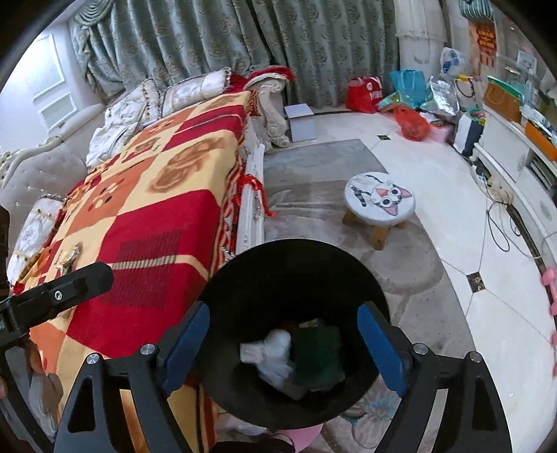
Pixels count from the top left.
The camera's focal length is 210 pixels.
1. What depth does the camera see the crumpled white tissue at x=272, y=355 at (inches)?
11.7 in
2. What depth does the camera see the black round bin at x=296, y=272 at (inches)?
11.2 in
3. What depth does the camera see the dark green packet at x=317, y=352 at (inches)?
11.5 in
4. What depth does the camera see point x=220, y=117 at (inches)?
22.5 in
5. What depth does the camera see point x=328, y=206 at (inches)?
36.4 in
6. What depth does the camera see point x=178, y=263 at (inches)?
9.5 in
